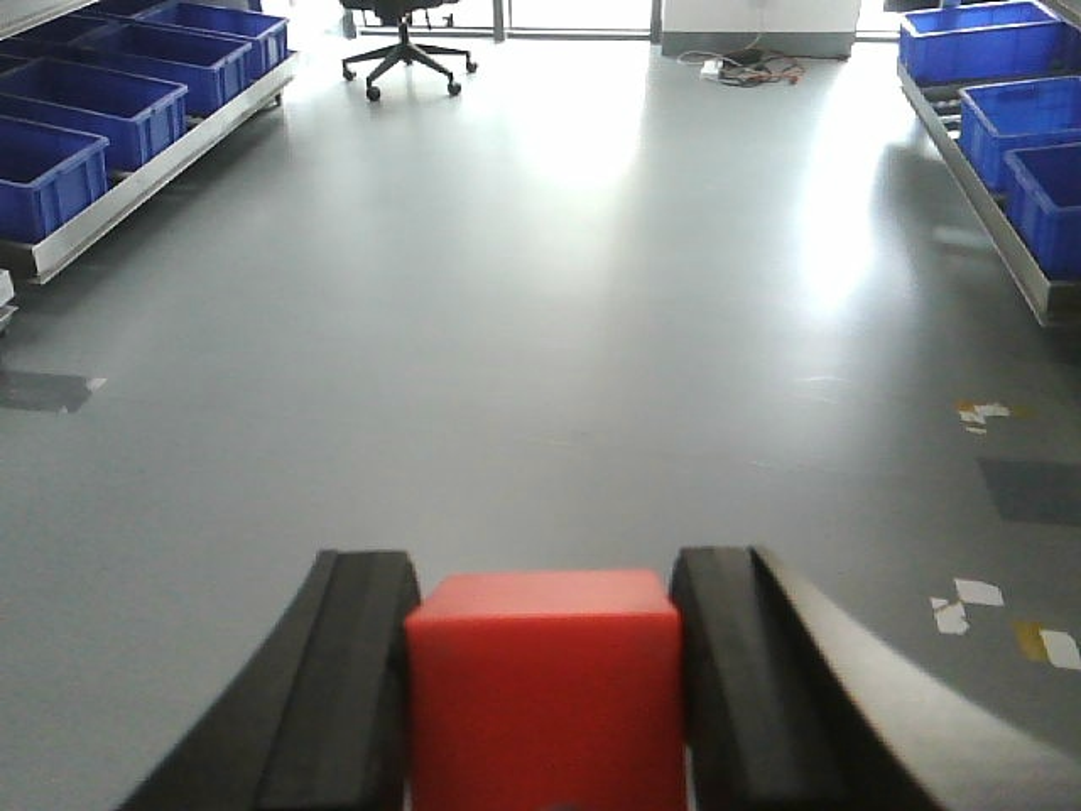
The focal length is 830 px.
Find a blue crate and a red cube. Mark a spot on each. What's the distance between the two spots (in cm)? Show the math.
Blue crate: at (36, 147), depth ≈ 223.3 cm
Red cube: at (546, 705), depth ≈ 9.7 cm
Gap across the image ≈ 148.8 cm
Depth gap = 223.3 - 9.7 = 213.6 cm
Distance = √(gap across the image² + depth gap²) = √(148.8² + 213.6²) = 260.3 cm
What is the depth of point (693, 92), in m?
3.68
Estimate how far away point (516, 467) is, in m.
1.67
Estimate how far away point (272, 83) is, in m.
3.26
